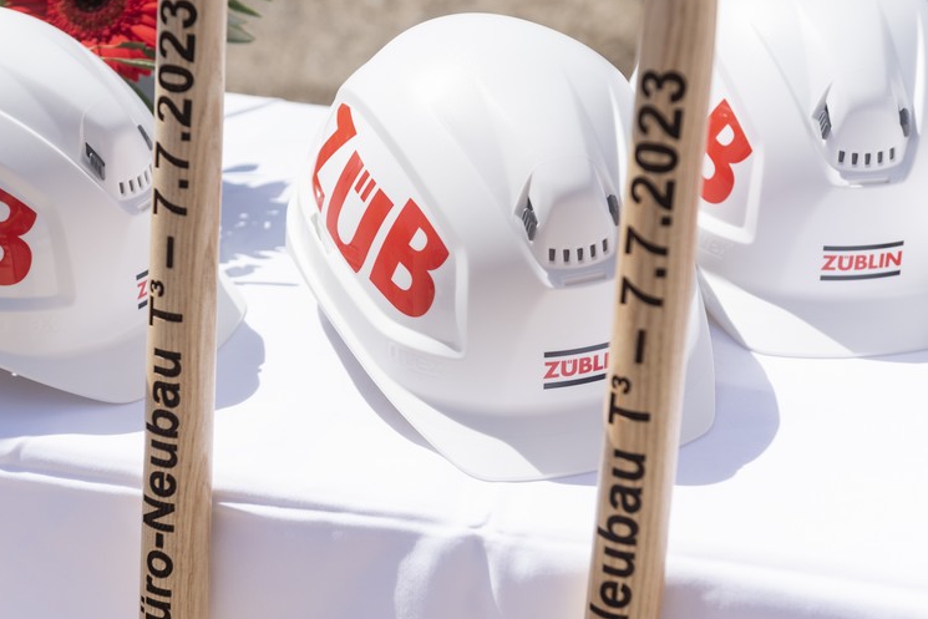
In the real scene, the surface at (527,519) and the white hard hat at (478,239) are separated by 0.14 m, point to point.
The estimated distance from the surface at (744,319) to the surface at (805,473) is 0.14 m.
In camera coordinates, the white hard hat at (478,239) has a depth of 0.99 m.
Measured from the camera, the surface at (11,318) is 1.03 m away.
